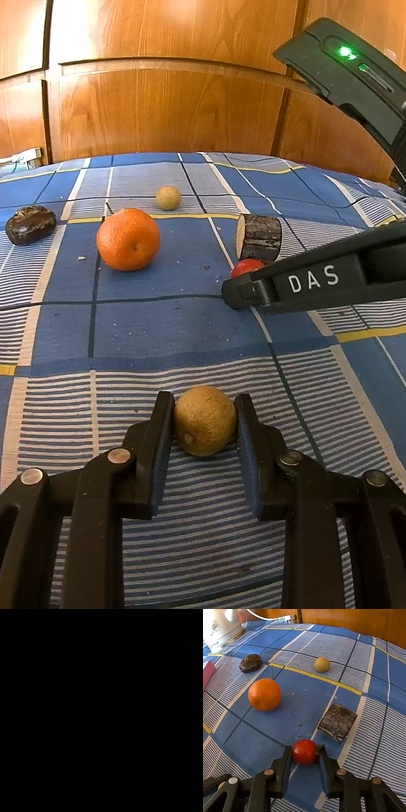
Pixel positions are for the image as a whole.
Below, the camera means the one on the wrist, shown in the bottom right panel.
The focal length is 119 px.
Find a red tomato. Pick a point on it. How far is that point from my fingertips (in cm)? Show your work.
Where the fingertips would meet: pixel (305, 750), depth: about 12.9 cm
Red tomato: pixel (304, 752), depth: about 10.4 cm
Forward = object depth - fingertip depth = 10.4 - 12.9 = -2.5 cm
Right of the fingertips: about -0.1 cm
Down from the fingertips: about -0.6 cm
Distance = sqrt(forward^2 + right^2 + down^2) = sqrt((-2.5)^2 + (-0.1)^2 + (-0.6)^2) = 2.6 cm
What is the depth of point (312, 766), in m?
0.11
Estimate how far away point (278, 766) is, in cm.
8.5
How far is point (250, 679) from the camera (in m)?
0.18
